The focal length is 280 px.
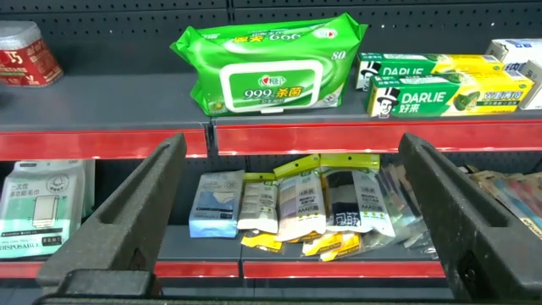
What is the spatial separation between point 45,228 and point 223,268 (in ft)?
1.467

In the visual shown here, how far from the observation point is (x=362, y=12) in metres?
0.538

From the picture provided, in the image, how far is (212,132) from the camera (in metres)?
0.362

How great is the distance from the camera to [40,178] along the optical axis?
0.703 m

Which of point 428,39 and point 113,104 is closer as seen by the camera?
point 113,104

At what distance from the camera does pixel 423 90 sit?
1.071ft

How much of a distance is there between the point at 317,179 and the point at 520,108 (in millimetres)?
426

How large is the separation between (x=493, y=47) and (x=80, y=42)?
2.408 ft

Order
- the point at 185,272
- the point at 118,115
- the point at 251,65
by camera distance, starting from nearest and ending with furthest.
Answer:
the point at 251,65 → the point at 118,115 → the point at 185,272

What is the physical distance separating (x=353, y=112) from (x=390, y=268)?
19.01 inches

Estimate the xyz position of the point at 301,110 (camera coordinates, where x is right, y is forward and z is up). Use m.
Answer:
(0.039, 0.356, 0.051)

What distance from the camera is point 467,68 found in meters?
0.365

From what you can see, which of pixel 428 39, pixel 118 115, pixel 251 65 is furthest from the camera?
pixel 428 39

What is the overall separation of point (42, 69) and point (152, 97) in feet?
0.617

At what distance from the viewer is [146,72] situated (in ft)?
1.549

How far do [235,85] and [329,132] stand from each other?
0.128 meters

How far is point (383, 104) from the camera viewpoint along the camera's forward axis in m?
0.334

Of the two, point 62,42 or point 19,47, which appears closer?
point 19,47

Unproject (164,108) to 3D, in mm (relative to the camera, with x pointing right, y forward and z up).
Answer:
(-147, 389, 58)

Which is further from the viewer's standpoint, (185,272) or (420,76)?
(185,272)

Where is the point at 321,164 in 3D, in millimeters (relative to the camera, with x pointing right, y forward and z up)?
(135, 737, -37)

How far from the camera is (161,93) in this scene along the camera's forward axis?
42.1 cm

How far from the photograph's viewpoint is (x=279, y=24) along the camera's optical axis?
324 millimetres
